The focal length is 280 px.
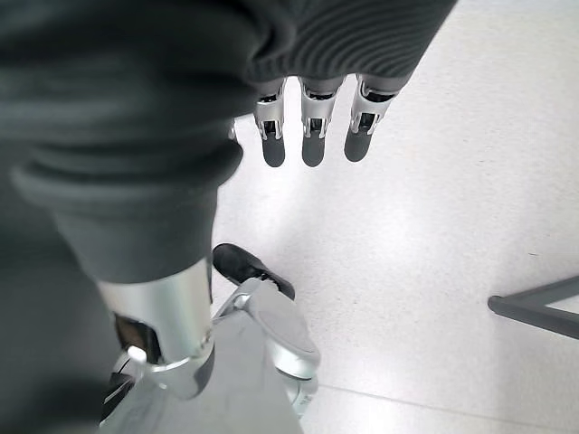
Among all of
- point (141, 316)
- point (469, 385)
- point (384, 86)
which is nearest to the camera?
point (141, 316)

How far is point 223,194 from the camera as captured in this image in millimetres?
621

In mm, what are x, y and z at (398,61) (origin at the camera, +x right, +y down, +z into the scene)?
(37, -51, 85)

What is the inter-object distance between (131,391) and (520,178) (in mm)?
778

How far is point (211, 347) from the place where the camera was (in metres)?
0.099

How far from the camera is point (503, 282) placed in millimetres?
593

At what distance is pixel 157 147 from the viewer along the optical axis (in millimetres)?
51

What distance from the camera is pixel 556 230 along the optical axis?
59.9 cm

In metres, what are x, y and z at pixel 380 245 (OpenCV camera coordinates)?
(0.222, 0.031, 0.604)

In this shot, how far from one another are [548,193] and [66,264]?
2.819 feet

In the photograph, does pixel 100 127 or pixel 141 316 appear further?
pixel 141 316

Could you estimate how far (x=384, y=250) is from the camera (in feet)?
1.978

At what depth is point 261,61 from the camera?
0.072 metres

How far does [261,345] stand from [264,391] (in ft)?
0.161

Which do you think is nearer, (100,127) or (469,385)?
(100,127)

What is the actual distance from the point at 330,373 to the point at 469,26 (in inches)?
32.34

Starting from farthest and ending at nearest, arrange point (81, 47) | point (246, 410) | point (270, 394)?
point (270, 394)
point (246, 410)
point (81, 47)

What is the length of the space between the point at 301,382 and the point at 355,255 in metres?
0.372

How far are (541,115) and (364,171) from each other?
409mm

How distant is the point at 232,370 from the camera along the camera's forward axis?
0.213 metres

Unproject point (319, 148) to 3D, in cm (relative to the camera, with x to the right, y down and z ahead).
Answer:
(2.9, -5.5, 19.0)

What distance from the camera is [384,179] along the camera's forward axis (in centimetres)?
61.4

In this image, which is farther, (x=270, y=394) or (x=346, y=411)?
(x=346, y=411)
